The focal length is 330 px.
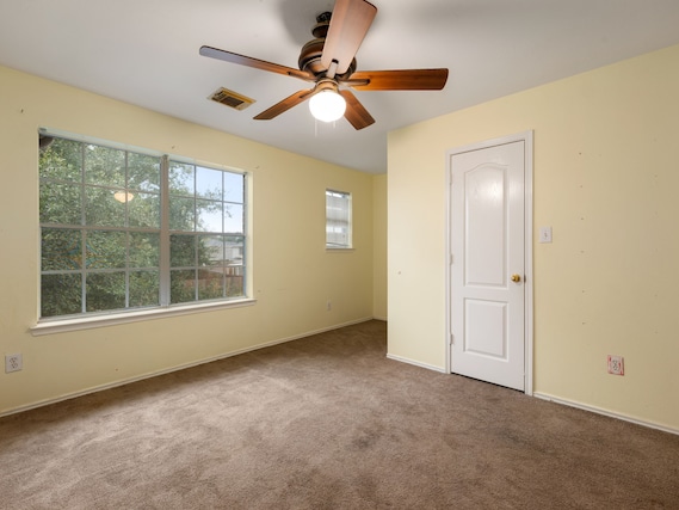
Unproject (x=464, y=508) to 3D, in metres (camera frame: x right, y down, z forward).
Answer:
(0.57, 1.14, 1.48)

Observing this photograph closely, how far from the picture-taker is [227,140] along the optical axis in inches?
141

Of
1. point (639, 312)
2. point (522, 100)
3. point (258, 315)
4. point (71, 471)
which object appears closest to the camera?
point (71, 471)

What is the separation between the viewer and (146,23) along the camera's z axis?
1.87 meters

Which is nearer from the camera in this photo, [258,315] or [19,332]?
[19,332]

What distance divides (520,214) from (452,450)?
6.02ft

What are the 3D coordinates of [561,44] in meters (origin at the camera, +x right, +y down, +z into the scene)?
(1.37, -1.30, 2.03)

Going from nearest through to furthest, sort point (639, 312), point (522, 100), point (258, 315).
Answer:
point (639, 312) < point (522, 100) < point (258, 315)

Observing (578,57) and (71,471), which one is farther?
(578,57)

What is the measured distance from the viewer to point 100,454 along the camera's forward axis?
1.89 m

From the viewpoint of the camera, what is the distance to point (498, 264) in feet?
9.11

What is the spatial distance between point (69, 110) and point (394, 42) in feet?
8.21

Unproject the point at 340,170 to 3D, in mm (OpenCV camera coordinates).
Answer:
(21, -1258, 4919)

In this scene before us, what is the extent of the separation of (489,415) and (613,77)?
8.15ft

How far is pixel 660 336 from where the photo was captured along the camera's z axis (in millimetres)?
2092

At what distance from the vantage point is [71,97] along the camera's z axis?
2.60 meters

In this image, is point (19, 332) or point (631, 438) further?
point (19, 332)

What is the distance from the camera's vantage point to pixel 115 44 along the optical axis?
6.79 ft

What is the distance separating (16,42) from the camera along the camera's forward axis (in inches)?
81.0

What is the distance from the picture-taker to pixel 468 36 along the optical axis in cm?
195

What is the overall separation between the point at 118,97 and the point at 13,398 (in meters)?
2.40

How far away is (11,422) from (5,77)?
2359 mm

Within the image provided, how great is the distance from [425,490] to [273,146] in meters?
3.62
